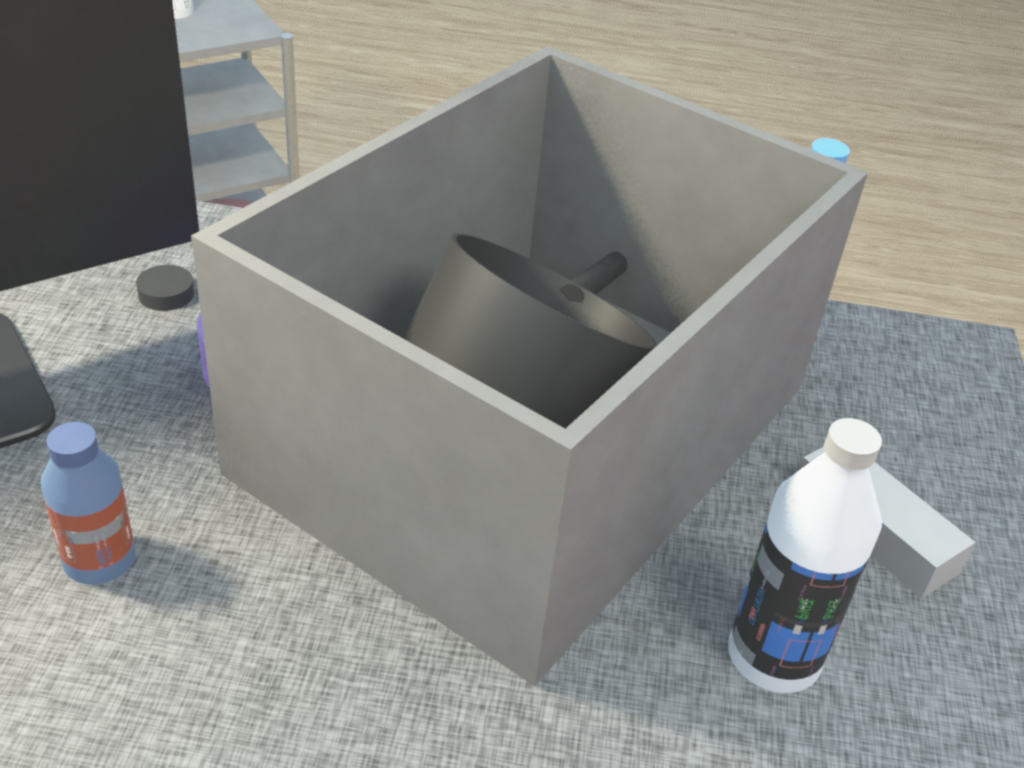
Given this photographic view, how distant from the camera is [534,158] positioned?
41.66 inches

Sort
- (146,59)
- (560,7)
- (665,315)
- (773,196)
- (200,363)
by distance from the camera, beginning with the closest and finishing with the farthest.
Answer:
1. (146,59)
2. (773,196)
3. (200,363)
4. (665,315)
5. (560,7)

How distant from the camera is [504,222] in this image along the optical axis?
106.6 centimetres

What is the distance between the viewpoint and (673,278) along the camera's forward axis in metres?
1.041

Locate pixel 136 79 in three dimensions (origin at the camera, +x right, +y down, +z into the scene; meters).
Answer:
(-0.280, -0.227, 0.872)

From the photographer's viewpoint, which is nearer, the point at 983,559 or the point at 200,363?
the point at 983,559

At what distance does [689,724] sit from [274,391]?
0.353 m

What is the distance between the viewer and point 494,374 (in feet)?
2.594

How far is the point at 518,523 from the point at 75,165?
45.7 cm

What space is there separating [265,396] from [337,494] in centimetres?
8.4

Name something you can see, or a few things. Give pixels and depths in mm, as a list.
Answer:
- pot [526, 329]: 781 mm

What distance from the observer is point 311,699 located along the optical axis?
75.8cm

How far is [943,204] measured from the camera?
3.012 metres

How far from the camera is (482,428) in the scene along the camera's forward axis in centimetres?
67.3

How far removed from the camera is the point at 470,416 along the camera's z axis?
674 millimetres

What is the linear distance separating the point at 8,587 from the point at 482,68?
2.807 m

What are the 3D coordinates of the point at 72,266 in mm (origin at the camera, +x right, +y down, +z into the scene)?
(-351, -94, 936)
